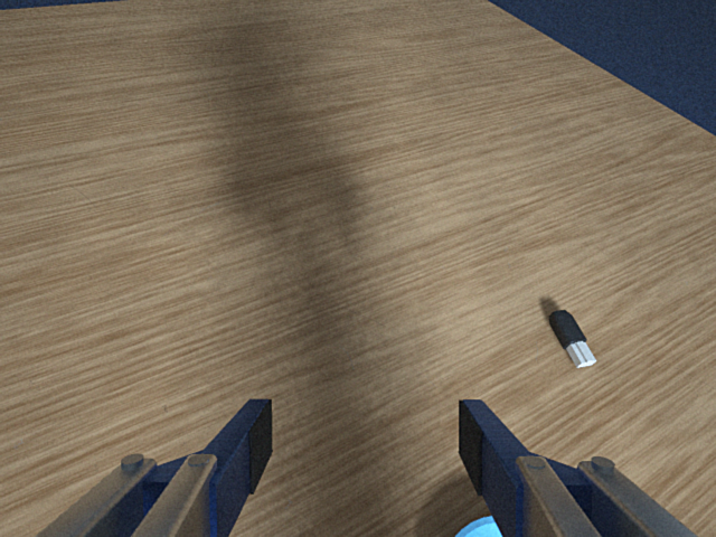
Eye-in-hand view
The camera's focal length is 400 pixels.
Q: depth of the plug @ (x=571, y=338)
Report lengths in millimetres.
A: 278 millimetres
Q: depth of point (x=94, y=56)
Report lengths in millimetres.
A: 485 millimetres
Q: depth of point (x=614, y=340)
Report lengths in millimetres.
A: 295 millimetres
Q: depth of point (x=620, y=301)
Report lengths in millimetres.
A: 319 millimetres
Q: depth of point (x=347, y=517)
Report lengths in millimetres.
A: 212 millimetres
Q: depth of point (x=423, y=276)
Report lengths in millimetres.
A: 317 millimetres
